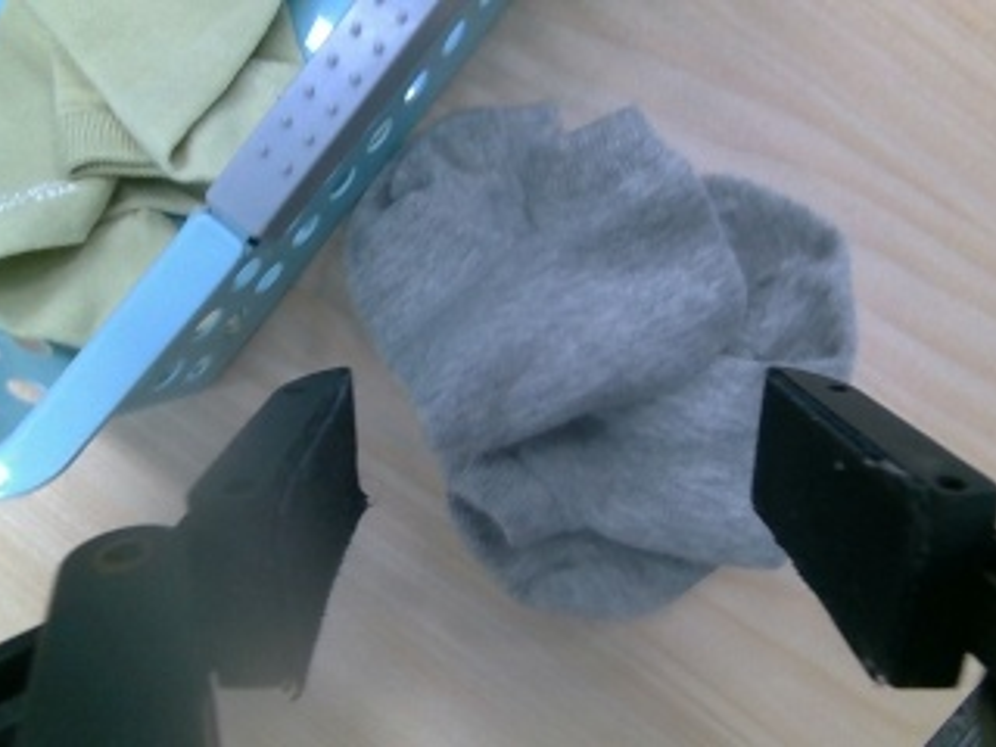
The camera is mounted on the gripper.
Input: Report the vector from the camera to the grey sock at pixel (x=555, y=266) as three numbers in mm, with axes x right, y down, z forward.
Output: (14, -26, 163)
